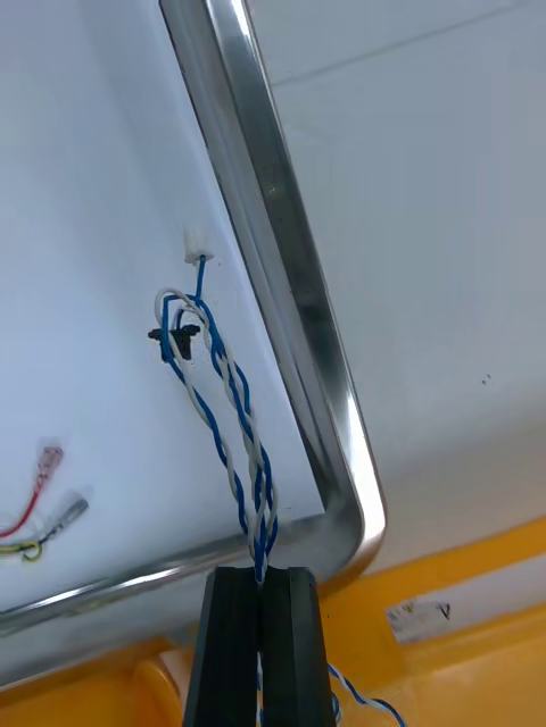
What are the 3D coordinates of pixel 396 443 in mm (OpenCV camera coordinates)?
(62, 37, 207)

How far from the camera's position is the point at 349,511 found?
0.631ft

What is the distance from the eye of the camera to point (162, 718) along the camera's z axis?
228 mm

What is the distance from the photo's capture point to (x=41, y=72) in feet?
0.496

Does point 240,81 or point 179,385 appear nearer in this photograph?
point 240,81

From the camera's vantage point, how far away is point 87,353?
7.12 inches

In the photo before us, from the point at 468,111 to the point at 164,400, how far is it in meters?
0.165

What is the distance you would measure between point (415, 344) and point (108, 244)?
13.2 cm

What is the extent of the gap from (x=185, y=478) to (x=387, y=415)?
0.095 metres

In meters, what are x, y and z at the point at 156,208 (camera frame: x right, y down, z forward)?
(-0.040, -0.058, 0.167)

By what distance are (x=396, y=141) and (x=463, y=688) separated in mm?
207

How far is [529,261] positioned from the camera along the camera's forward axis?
188 mm

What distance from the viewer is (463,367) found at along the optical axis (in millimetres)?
199

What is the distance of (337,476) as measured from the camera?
19.2 centimetres

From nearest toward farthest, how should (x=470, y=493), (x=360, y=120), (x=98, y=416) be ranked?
(x=360, y=120)
(x=98, y=416)
(x=470, y=493)

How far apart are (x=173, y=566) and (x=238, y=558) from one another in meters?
0.032

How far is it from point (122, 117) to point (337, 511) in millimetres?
182

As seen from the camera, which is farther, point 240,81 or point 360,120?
point 360,120

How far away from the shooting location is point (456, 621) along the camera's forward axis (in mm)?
189

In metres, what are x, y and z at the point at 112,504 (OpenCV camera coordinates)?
(-0.068, 0.064, 0.202)

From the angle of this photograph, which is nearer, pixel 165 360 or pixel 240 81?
pixel 240 81

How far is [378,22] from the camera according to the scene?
0.158 m

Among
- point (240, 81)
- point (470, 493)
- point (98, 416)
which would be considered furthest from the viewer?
point (470, 493)
